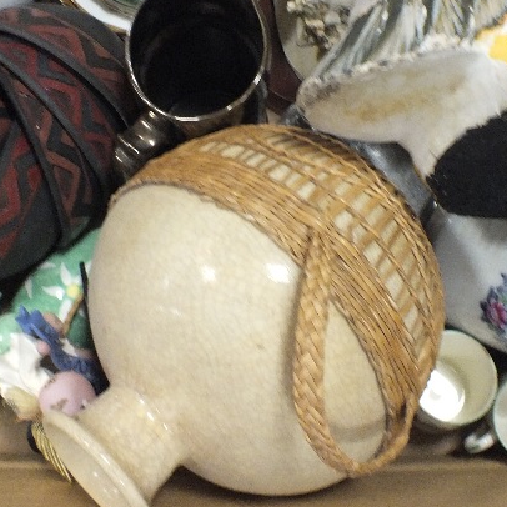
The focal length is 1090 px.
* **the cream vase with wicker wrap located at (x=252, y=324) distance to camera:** 57.5 centimeters.
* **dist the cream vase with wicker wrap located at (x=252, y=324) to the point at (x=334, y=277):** 4.9 centimeters.
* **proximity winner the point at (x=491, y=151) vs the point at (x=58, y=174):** The point at (x=491, y=151).
